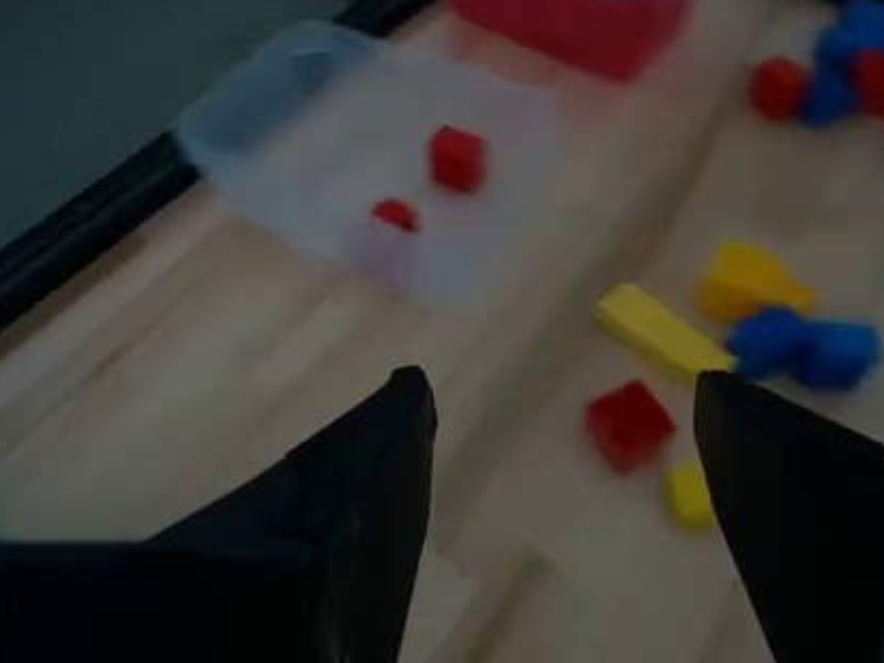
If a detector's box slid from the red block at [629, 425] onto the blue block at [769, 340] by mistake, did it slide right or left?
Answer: Right.
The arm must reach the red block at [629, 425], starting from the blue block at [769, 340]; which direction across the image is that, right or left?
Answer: Left.
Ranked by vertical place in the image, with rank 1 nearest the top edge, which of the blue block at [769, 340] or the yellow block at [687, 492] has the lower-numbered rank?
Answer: The blue block.
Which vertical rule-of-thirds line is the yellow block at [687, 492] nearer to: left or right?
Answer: Right.
